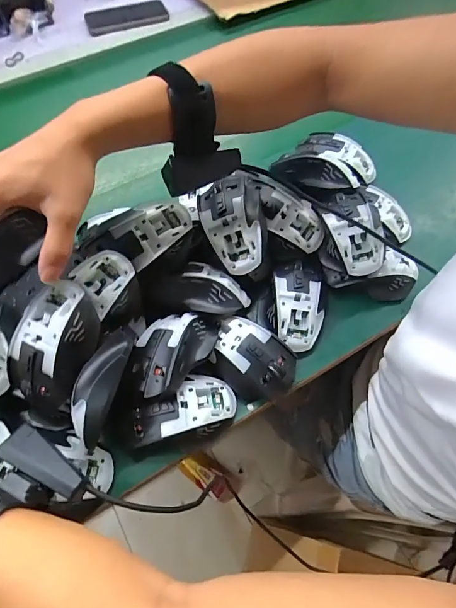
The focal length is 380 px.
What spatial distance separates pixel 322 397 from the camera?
56.7cm

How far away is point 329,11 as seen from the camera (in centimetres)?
87.8

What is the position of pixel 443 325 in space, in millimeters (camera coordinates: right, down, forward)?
(165, 16, 295)

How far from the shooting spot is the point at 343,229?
1.407 ft

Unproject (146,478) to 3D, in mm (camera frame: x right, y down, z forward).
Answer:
(-79, 169, 362)

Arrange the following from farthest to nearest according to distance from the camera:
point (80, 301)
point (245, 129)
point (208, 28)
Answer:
point (208, 28) → point (245, 129) → point (80, 301)

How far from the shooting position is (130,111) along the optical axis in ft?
0.949

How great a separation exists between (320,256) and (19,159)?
32.5 cm

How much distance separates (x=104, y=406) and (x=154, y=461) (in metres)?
0.085

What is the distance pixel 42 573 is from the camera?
0.703 feet

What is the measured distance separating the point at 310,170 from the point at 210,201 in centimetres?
14.8

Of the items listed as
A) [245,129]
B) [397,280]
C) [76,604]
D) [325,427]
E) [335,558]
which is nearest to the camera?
[76,604]

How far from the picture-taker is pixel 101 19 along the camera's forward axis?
2.496 ft

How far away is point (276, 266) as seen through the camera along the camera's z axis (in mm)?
462

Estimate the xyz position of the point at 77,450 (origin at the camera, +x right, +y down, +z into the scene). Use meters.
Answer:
(-0.141, 0.136, 0.347)

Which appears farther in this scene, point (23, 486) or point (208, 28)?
point (208, 28)

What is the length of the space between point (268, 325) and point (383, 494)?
287mm

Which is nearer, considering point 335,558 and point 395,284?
point 395,284

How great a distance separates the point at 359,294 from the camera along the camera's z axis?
0.455 m

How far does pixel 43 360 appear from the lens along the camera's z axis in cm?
31.4

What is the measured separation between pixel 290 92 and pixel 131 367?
0.955 feet

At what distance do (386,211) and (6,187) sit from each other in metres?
0.429

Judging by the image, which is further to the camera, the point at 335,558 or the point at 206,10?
the point at 206,10
